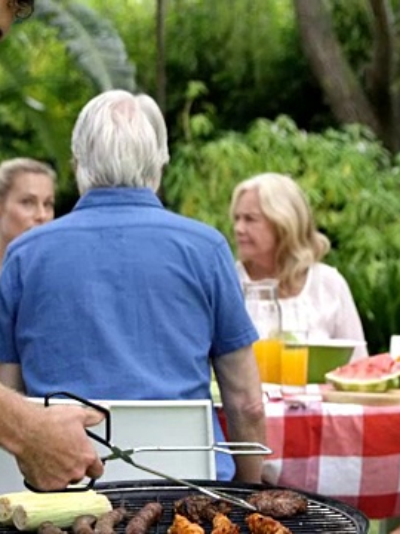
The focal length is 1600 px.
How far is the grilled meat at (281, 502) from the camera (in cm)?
290.2
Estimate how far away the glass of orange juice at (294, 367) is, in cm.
481.6
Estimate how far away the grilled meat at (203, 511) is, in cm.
290.4
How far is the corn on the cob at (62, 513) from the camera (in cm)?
284.8
